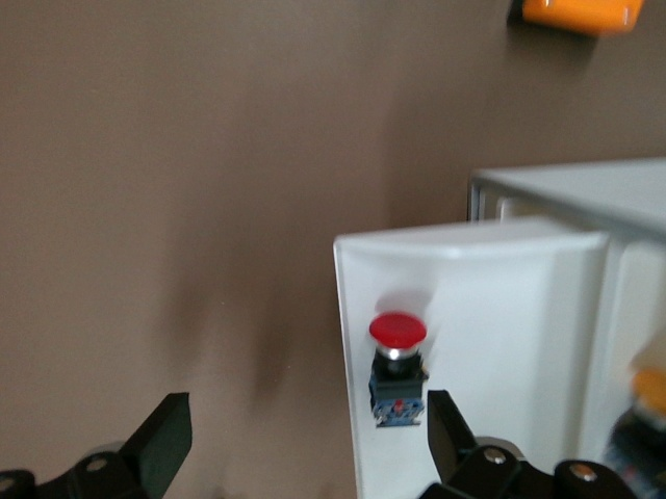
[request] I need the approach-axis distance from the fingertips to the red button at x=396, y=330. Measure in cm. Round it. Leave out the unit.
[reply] 8
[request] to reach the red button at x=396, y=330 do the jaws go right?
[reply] yes
